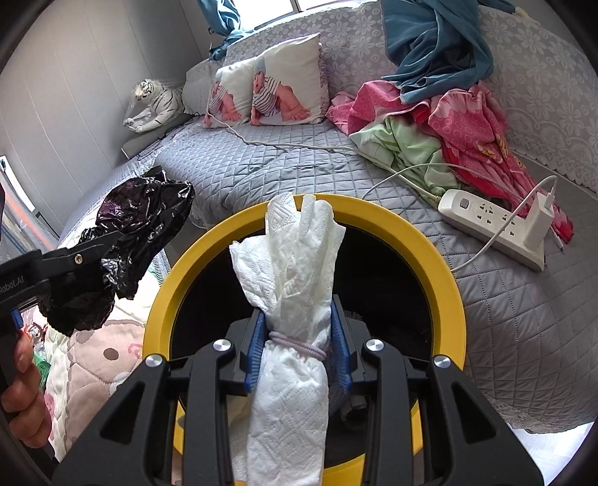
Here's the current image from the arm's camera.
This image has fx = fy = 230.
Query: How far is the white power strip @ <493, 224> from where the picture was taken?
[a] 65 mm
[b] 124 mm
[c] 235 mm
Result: [c]
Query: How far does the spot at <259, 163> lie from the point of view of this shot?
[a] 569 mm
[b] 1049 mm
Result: [a]
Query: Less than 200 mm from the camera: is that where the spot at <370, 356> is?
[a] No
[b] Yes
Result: [b]
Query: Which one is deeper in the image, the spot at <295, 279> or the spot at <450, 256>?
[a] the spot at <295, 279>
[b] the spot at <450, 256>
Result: [b]
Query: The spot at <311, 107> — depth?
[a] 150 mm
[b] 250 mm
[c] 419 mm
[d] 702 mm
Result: [d]
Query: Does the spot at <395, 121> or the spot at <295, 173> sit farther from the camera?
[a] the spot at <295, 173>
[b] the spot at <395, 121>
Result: [a]
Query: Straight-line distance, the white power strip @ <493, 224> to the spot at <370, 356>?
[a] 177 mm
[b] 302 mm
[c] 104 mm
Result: [b]
